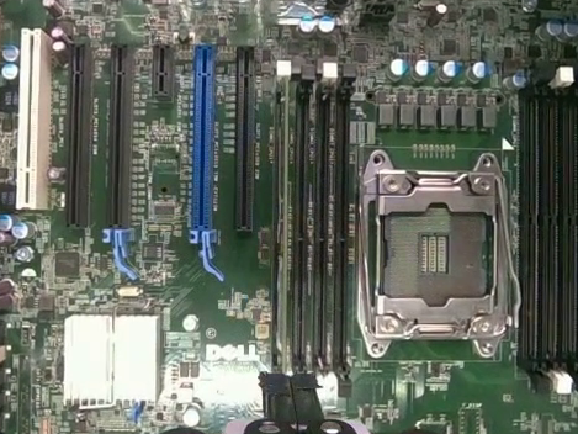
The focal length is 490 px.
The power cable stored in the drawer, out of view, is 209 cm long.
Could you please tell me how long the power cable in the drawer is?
The power cable in the drawer is 209 cm long.

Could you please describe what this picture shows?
The picture shows a top-down view of a green Dell computer motherboard, with a gripper's dark fingers reaching in from the bottom edge.

From the camera, how far is the processor socket at <439, 247>?
In this image, the depth of the processor socket at <439, 247> is roughly 25.1cm.

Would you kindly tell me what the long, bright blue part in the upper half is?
It is an expansion slot for plugging in a card.

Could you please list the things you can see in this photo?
I can see a green Dell motherboard with a metal-framed processor socket, expansion slots, memory slots, a pale heatsink, capacitors, and part of a gripper.

Let me know whether point <32, 1> is farther from the camera than 20cm. Write 1 for yes and 0 for no.
1

